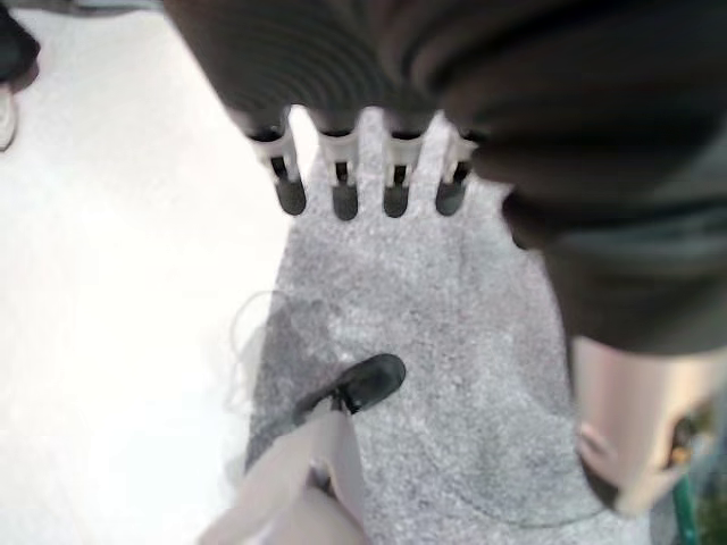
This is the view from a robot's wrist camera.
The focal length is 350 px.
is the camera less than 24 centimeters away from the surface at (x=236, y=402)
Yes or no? No.
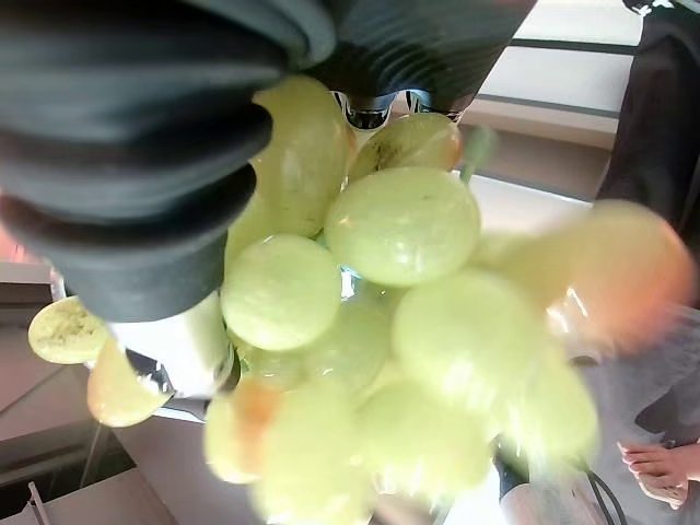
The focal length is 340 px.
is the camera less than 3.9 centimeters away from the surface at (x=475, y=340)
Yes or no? No.
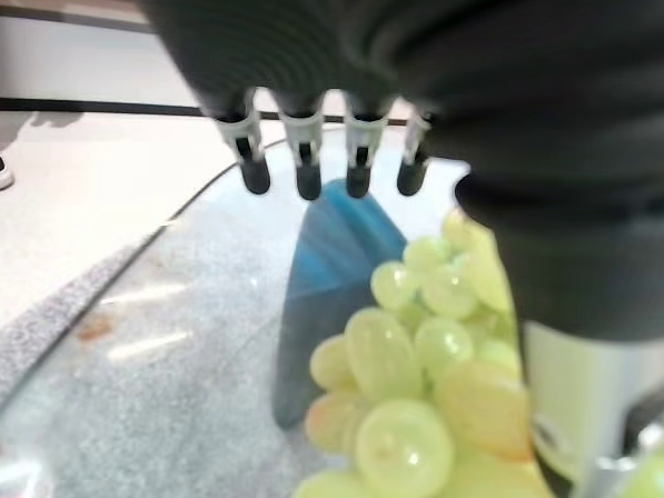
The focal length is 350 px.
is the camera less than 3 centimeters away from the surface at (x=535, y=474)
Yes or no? No.
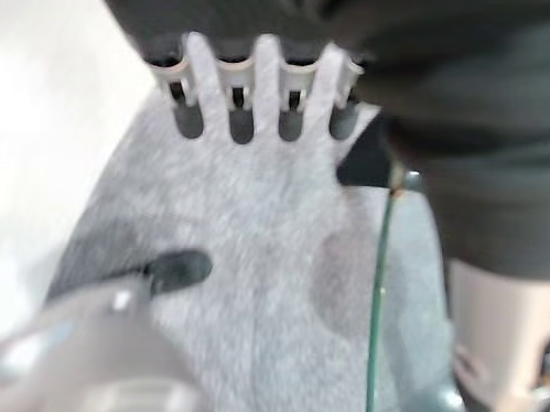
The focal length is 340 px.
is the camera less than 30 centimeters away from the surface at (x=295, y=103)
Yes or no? Yes.
